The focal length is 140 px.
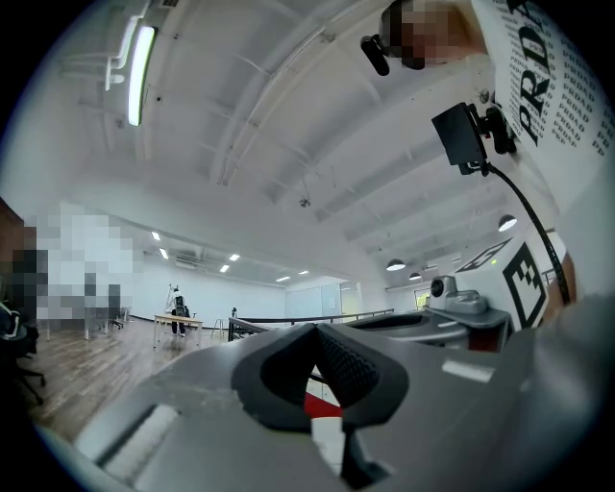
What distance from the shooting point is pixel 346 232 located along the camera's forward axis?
4.647 m

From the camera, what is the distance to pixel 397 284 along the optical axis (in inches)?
219.11

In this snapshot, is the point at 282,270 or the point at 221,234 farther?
the point at 282,270

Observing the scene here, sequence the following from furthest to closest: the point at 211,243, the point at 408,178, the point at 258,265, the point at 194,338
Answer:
the point at 258,265 → the point at 194,338 → the point at 408,178 → the point at 211,243

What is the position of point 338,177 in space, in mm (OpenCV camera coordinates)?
(561, -1458, 2677)

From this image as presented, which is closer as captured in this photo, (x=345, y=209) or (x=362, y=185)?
(x=362, y=185)

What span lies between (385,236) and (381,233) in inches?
12.83

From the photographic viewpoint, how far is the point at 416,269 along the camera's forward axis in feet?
17.224

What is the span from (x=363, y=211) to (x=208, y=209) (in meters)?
3.505

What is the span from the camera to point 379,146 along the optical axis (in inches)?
79.39

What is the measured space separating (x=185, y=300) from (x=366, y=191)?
22.945 feet

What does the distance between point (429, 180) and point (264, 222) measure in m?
3.686

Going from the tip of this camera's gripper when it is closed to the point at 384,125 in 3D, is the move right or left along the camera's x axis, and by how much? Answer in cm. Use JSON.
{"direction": "right", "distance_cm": 111.5}

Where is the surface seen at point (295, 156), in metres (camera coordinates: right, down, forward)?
(-0.242, -1.536, 2.110)

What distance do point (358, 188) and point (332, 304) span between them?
423.5cm

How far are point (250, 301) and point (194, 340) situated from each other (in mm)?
2921

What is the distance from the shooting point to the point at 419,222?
12.483ft

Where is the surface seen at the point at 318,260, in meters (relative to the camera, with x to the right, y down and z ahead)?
(0.202, 0.257, 3.594)

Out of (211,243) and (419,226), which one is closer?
(211,243)

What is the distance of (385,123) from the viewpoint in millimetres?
1618

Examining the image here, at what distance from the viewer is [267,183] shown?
8.669 feet

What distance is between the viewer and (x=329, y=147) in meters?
1.957

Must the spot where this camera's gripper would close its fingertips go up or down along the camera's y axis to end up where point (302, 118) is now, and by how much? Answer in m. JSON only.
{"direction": "up", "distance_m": 1.872}

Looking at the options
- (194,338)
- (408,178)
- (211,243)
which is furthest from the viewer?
(194,338)

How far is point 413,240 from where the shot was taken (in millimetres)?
4287

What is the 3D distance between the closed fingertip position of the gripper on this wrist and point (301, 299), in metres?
6.308

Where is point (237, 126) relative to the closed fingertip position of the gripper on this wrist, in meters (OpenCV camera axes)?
(-0.963, -1.693, 1.340)
